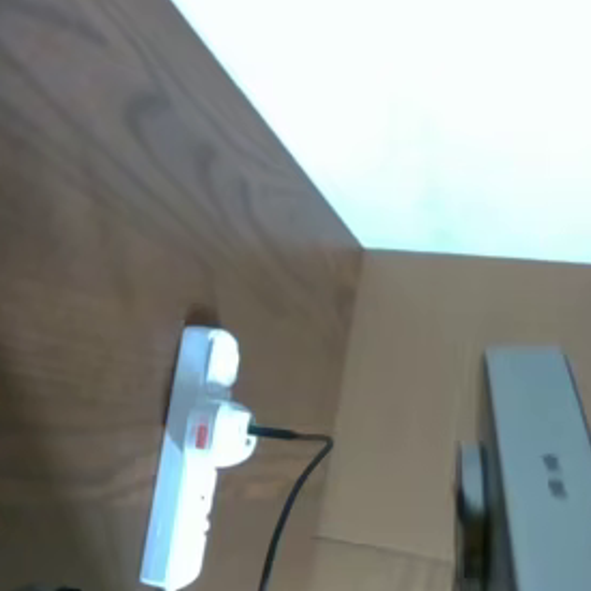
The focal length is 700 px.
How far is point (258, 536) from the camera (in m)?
0.757
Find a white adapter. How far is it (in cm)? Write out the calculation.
Pixel: (207, 441)
Opposite edges: (183, 586), (227, 334)
Size in the image = sqrt((227 - 183)^2 + (586 - 334)^2) = 256 px
Physical size: about 20.9 cm
Depth = focal length * physical size / size in the image = 700 * 20.9 / 256 = 57.1 cm
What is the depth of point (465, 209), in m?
0.809
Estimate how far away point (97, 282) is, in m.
0.452
